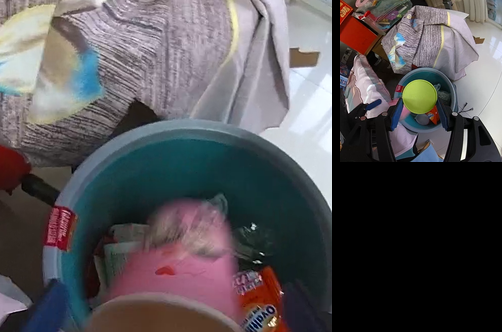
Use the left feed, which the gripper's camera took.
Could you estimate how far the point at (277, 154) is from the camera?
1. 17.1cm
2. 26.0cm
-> 2
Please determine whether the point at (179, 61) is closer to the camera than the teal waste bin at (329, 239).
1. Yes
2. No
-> 2
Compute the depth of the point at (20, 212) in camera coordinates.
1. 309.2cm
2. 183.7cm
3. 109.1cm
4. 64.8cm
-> 4
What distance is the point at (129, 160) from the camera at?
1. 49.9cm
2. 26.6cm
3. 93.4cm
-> 2
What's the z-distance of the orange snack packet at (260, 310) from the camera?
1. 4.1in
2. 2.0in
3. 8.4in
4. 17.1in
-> 3
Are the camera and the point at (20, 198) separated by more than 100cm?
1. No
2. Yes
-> 1
